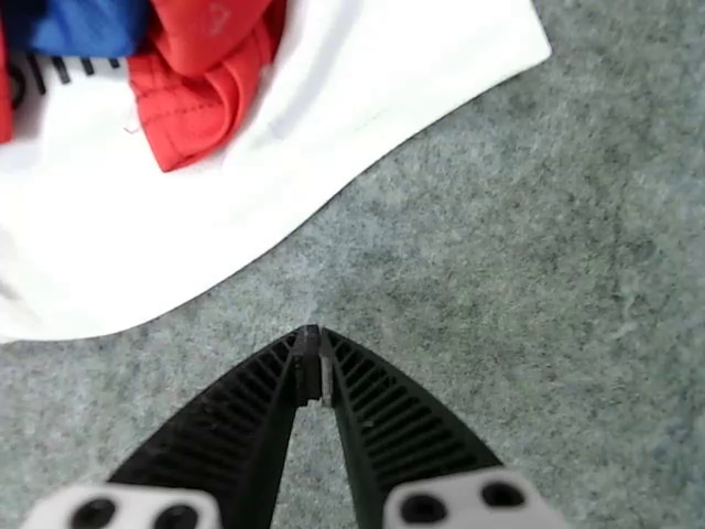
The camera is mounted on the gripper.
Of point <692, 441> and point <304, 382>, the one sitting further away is point <692, 441>.
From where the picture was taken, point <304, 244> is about 5 in away.
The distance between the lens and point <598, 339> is 6 in.
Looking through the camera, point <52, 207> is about 5 in away.
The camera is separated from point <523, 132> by 5 in.
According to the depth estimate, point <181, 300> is 5 in from the camera.
